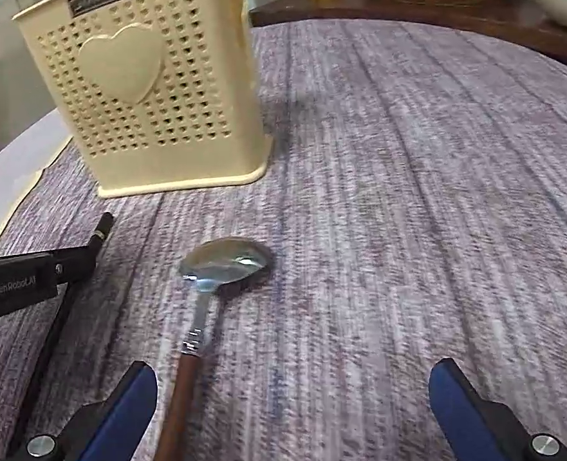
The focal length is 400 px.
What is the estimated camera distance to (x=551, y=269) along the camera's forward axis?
0.16 metres

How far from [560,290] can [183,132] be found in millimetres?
229

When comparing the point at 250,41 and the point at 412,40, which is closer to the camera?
the point at 250,41

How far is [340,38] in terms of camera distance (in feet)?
1.60

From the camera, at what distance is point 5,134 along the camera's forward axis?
825 millimetres

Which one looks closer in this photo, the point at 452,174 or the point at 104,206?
the point at 452,174

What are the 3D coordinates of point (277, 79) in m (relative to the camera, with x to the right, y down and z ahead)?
(-0.007, -0.157, 0.393)

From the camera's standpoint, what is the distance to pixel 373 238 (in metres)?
0.20

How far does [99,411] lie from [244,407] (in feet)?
0.24

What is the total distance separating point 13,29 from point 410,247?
108.8cm

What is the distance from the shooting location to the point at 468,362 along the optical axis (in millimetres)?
141

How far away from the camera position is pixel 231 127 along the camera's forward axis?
9.19 inches

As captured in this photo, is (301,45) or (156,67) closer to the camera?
(156,67)

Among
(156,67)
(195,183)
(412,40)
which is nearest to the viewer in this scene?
(156,67)

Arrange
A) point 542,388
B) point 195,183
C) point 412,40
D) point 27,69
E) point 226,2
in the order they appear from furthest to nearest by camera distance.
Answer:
point 27,69
point 412,40
point 195,183
point 226,2
point 542,388

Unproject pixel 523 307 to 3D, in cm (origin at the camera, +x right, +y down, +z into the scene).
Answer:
(10.9, 3.3, 15.4)

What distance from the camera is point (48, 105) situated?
915 mm

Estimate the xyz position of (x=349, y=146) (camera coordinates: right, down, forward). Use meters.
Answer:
(0.046, -0.059, 0.271)

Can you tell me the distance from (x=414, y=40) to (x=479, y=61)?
10.4cm

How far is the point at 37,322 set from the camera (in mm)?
195

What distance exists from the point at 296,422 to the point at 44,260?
0.12 meters

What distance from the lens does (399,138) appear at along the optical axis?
0.884ft

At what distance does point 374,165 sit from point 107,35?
0.18 m
